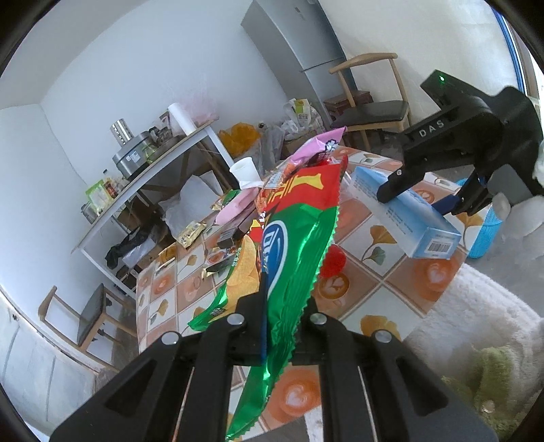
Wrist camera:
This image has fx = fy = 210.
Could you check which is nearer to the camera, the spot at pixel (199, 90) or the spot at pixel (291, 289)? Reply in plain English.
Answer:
The spot at pixel (291, 289) is closest.
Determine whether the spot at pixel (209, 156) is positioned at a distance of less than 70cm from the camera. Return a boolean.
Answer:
false
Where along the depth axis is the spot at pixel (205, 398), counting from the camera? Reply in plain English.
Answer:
4.1cm or so.
